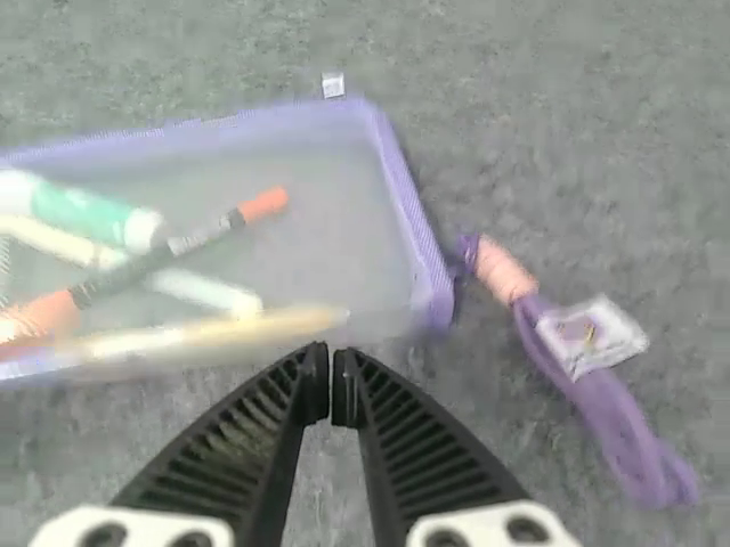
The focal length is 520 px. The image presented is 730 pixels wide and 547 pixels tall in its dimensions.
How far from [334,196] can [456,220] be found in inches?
2.41

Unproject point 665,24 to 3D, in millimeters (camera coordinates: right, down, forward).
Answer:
(183, -147, 309)

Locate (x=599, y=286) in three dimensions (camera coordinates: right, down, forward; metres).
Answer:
(0.107, 0.008, 0.232)

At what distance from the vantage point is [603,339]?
199 millimetres

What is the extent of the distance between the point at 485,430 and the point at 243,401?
12.5cm

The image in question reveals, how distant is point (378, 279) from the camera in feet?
0.775

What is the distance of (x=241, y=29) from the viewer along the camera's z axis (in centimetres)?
31.5

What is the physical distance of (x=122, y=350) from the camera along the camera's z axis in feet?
0.684

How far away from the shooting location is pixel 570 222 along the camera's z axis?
247mm

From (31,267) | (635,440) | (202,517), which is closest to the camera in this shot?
(202,517)

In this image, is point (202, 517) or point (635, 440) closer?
point (202, 517)

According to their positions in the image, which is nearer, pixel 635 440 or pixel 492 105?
pixel 635 440

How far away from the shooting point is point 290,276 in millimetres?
238

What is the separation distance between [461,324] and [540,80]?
6.10 inches

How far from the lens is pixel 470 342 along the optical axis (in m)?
0.222

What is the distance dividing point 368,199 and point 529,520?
19.3 centimetres

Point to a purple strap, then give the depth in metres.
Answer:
(594, 393), 0.192 metres

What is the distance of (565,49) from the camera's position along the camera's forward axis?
0.301m
